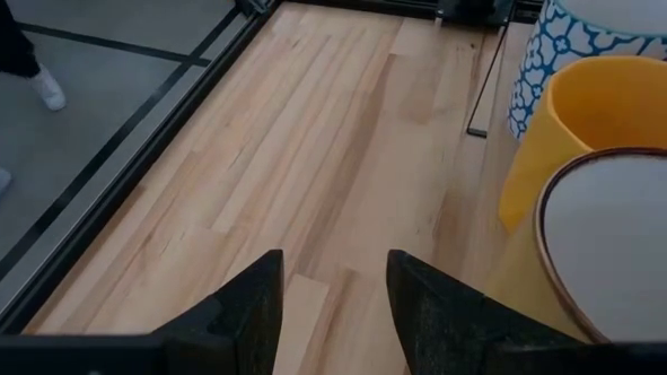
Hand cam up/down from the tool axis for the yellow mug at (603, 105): up
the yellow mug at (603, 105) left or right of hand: right
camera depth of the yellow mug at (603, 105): 8.3 in
